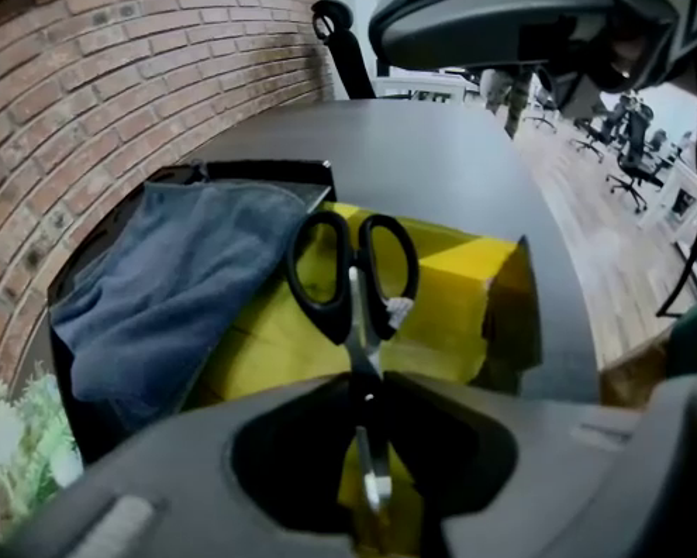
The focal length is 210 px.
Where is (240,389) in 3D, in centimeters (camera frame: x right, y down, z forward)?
(-7.3, 7.4, 12.6)

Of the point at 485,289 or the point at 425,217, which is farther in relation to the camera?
the point at 425,217

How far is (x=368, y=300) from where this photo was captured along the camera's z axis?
107 mm

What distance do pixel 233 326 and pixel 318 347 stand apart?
71mm

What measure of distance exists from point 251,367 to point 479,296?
17.3 cm

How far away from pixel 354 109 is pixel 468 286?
24.57 inches

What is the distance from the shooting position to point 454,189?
0.768 ft

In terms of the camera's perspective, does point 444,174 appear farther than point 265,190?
Yes

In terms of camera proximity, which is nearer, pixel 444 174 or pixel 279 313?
pixel 279 313

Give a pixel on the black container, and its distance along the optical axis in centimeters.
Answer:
(245, 171), 16.3 centimeters

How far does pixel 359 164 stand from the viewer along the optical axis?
292 mm

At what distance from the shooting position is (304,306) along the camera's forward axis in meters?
0.102

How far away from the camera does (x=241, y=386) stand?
12.7 cm

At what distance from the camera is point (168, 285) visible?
0.086 m

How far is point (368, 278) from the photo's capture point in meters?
0.108

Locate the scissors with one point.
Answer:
(359,334)

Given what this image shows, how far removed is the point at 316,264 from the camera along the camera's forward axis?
6.78 inches

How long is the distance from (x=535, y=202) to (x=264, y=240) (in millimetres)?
316

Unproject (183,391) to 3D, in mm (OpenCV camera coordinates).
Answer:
(-70, 48, 73)
